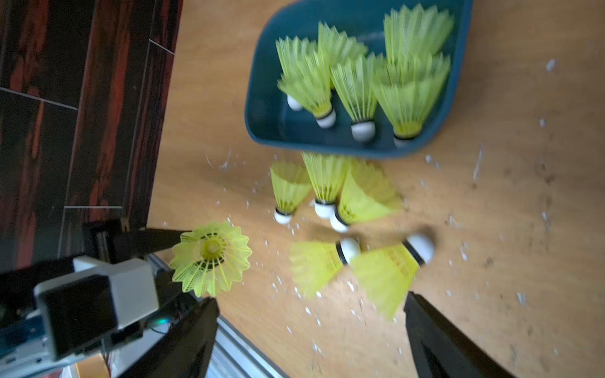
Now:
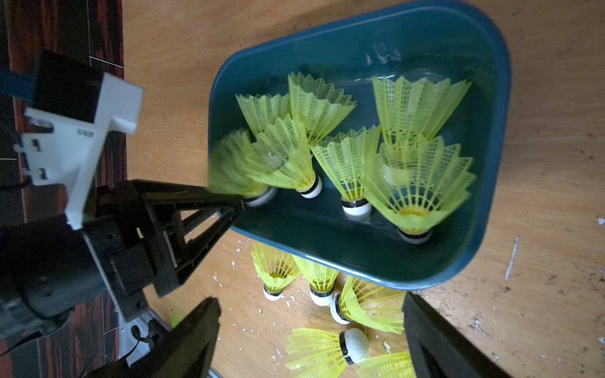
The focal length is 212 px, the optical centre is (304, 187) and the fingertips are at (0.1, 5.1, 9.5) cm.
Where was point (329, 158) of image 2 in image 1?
[345, 75]
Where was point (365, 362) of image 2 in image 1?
[358, 260]
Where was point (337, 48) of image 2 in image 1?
[359, 3]
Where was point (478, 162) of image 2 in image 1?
[451, 54]
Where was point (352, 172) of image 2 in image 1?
[362, 88]
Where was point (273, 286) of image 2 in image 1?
[285, 202]
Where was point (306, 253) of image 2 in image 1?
[317, 146]
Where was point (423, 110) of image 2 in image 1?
[418, 33]
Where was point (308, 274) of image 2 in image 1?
[315, 180]
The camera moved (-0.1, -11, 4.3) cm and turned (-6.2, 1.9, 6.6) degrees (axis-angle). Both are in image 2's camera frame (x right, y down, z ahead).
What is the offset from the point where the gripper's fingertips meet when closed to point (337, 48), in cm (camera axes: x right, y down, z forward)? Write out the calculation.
In image 1: (359, 3)
Lens distortion: small, but non-square pixels can throw off triangulation
Depth: about 16.7 cm
Right of the camera: about 2.7 cm
Down from the camera: about -10.2 cm
Offset = (right, down, depth) - fingertips = (2.7, -10.2, 16.7) - (0.1, 5.1, 9.5) = (2.6, -15.3, 7.2) cm
Between the fingers? no
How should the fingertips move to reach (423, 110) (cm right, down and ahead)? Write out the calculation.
In image 1: (418, 33)
Lens distortion: small, but non-square pixels can throw off triangulation
Depth: about 13.8 cm
Right of the camera: about 7.8 cm
Down from the camera: about -4.7 cm
Offset = (right, down, depth) - fingertips = (7.8, -4.7, 13.8) - (0.1, 5.1, 9.5) = (7.7, -9.8, 4.3) cm
Between the fingers? no
